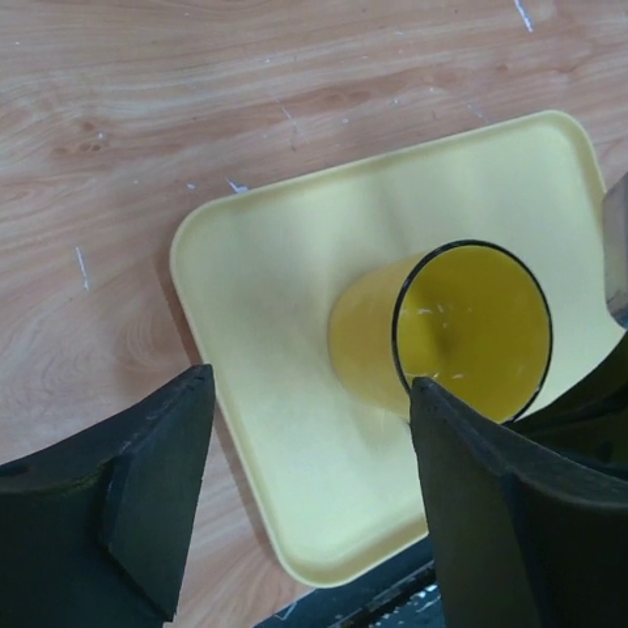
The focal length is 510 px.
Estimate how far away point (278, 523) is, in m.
0.280
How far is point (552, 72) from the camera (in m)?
0.370
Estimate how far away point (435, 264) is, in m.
0.256
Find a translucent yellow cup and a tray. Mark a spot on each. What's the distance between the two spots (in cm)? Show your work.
Translucent yellow cup: at (454, 314), depth ~ 29.5 cm
Tray: at (266, 258), depth ~ 28.5 cm
Difference across the image ~ 11.2 cm
Depth difference = 29.5 - 28.5 = 1.0 cm
Total distance = sqrt(difference across the image**2 + depth difference**2) = sqrt(11.2**2 + 1.0**2) = 11.2 cm
